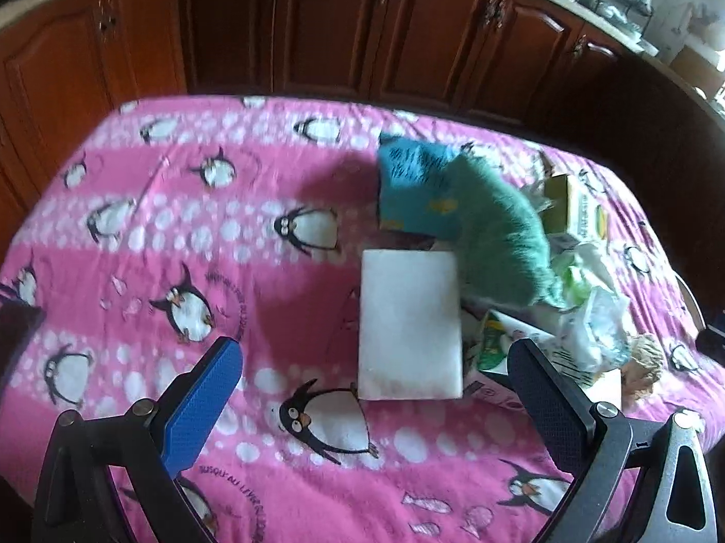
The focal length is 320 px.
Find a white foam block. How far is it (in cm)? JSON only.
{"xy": [409, 301], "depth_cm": 18.0}
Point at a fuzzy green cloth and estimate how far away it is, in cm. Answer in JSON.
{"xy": [503, 250], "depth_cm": 18.3}
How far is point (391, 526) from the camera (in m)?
0.111
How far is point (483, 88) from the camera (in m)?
1.182
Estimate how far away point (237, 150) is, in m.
0.285
